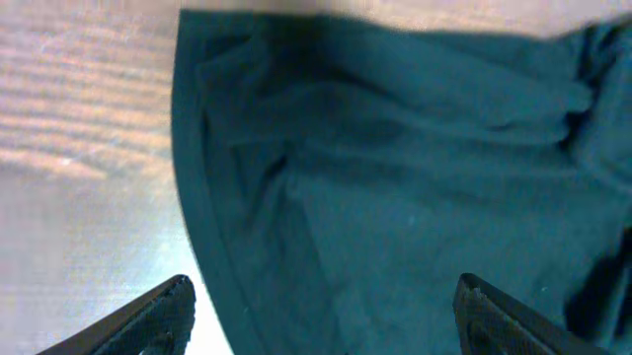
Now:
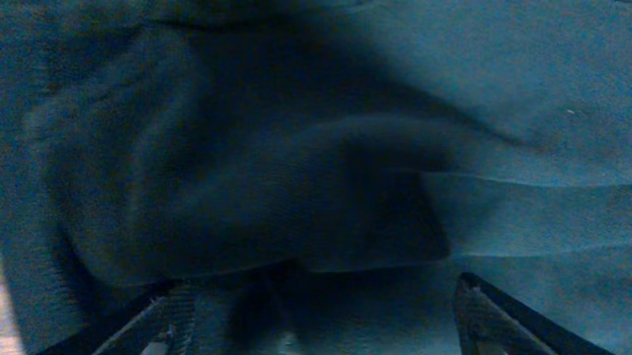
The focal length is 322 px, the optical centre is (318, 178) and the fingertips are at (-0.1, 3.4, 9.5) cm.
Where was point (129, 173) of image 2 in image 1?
[240, 91]
